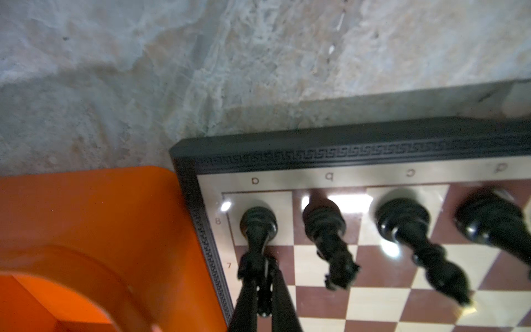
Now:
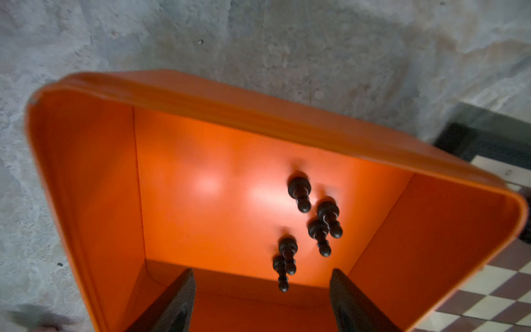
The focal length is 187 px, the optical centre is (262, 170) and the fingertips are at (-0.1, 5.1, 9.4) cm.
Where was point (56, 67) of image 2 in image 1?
out of view
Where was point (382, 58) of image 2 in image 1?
[68, 109]
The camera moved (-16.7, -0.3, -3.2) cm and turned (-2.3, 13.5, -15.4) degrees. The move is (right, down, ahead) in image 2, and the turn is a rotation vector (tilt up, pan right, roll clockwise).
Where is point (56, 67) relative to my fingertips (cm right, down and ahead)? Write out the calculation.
In image 1: out of view, so can't triangulate
Depth: about 10.2 cm
Right of the camera: about -11.3 cm
Down from the camera: about -5.3 cm
From the fingertips = (right, down, depth) - fingertips = (-11.3, -5.3, 10.2) - (-0.1, 5.1, 9.4) = (-11.2, -10.4, 0.8) cm
Between the fingers? no
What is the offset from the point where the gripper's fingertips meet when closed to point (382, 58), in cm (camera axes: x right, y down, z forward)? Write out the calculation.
In image 1: (68, 109)
Lens distortion: small
Corrected for the turn = (68, 109) rotated by (2.3, -13.5, 15.4) degrees = (-24, 1)
Parallax in x = -24 - 382 = -406 px
Pixels from centre = -24 - 262 = -286 px
Depth = (focal length * move right - pixels from centre * move ahead) / parallax = (187 * (-16.7) - (-286) * (-3.2)) / (-406) = (-3122.9 - 915.2) / (-406) = -4038.1 / (-406) = 9.9 cm
Right of the camera: about 6.4 cm
Down from the camera: about -5.6 cm
From the fingertips = (right, down, depth) - fingertips = (6.4, -5.6, 9.9) - (-0.1, 5.1, 9.4) = (6.5, -10.7, 0.5) cm
Between the fingers? no
